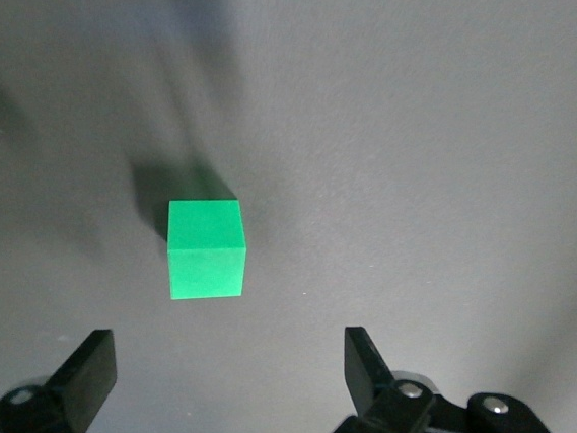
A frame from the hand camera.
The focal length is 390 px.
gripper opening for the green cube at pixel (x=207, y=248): 3.4 centimeters
